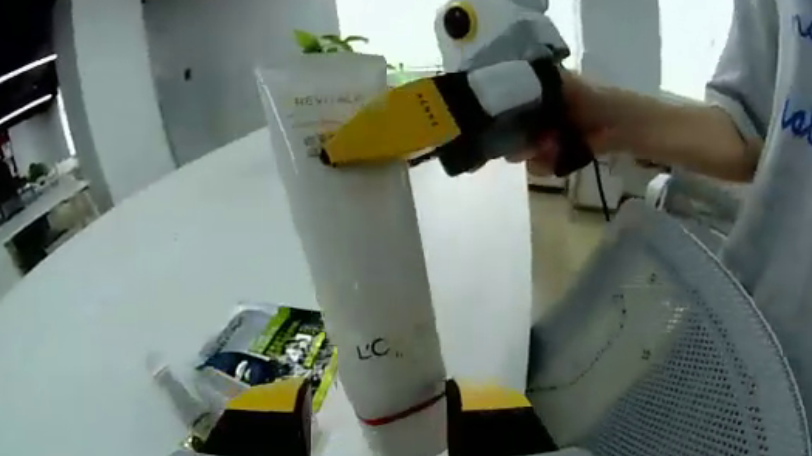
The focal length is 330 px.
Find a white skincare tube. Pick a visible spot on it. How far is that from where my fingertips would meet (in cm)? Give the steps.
Where the fingertips would meet: at (362, 369), depth: about 12.4 cm
White skincare tube: at (353, 210), depth: about 11.6 cm
Ahead = object depth - fingertip depth = 11.6 - 12.4 = -0.8 cm
Right of the fingertips: about -0.3 cm
Down from the fingertips: about -6.2 cm
Total distance = sqrt(ahead^2 + right^2 + down^2) = sqrt((-0.8)^2 + (-0.3)^2 + (-6.2)^2) = 6.3 cm
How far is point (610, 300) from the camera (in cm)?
20.5
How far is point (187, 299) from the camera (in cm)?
40.2
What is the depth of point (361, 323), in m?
0.116
